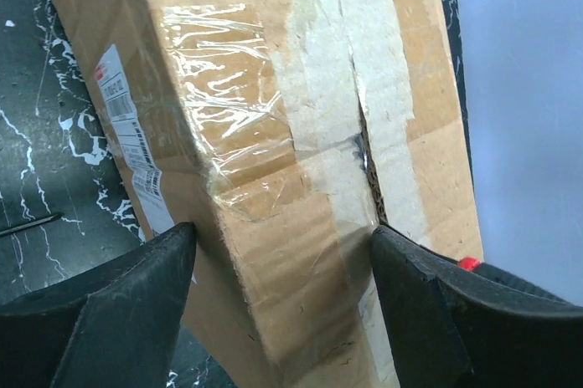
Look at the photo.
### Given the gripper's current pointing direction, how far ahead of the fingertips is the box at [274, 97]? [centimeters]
About 1.7 cm along the axis.

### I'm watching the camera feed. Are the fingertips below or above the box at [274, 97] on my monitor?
The fingertips appear below the box at [274, 97] in the photo.

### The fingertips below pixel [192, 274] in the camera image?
No.

